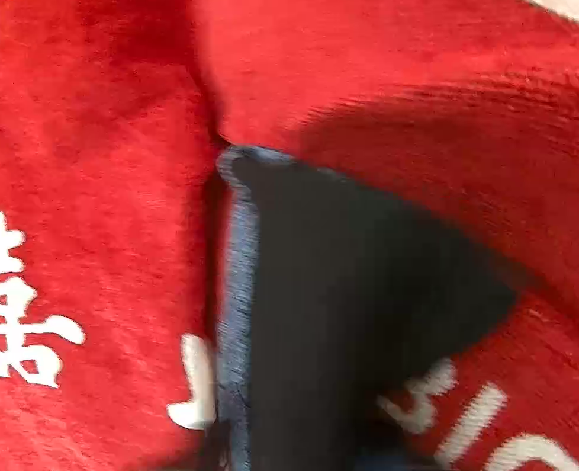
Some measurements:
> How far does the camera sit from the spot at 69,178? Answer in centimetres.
24.1 cm
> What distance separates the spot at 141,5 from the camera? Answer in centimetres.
20.9 cm
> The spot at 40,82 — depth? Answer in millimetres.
211 mm
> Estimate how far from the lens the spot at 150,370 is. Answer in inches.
11.7 in
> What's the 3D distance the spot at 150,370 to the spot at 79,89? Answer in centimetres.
24.6 cm
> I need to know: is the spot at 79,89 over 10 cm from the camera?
Yes
